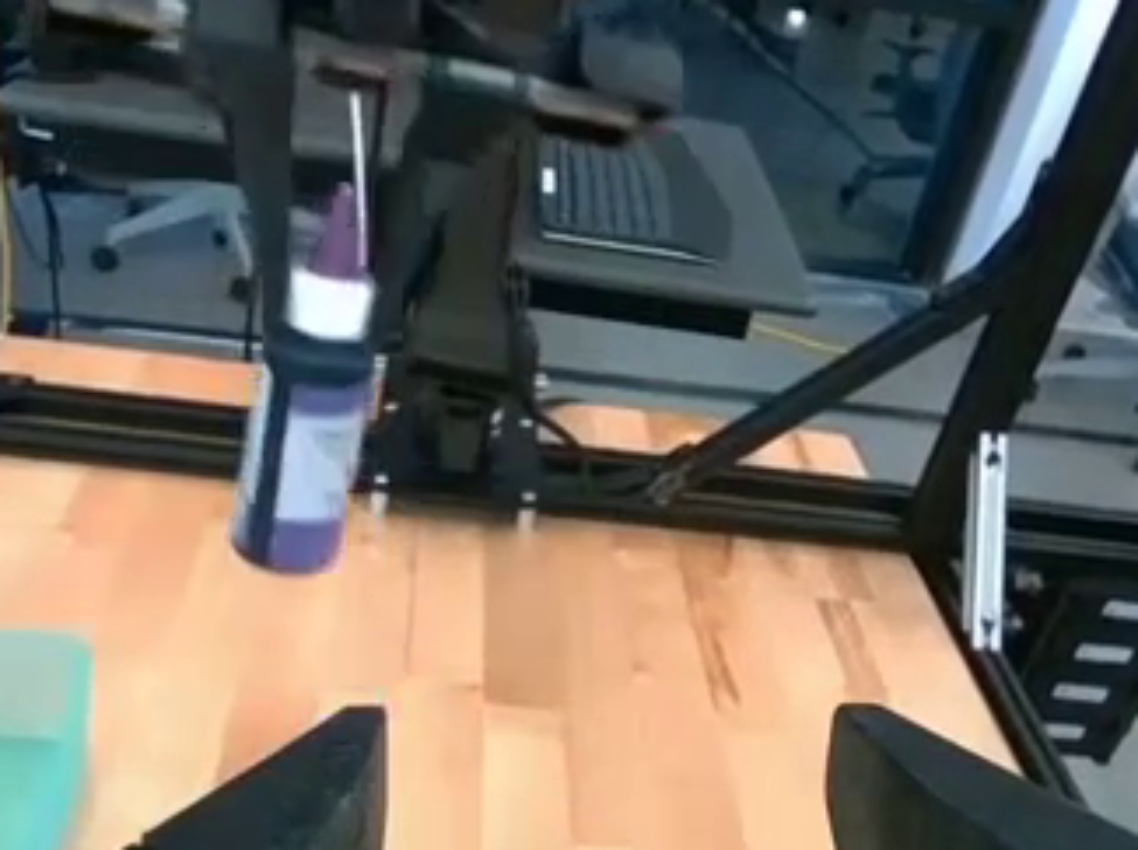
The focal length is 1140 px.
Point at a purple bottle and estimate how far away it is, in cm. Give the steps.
Position in the image: (313, 404)
Edges: (276, 567), (356, 202)
Size in the image = sqrt((356 - 276)**2 + (567 - 202)**2) = 374 px
Physical size ~ 11.7 cm
Depth = focal length * physical size / size in the image = 1140 * 11.7 / 374 = 35.7 cm
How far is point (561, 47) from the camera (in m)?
0.322
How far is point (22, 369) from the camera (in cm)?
88.3
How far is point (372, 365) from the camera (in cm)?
34.1
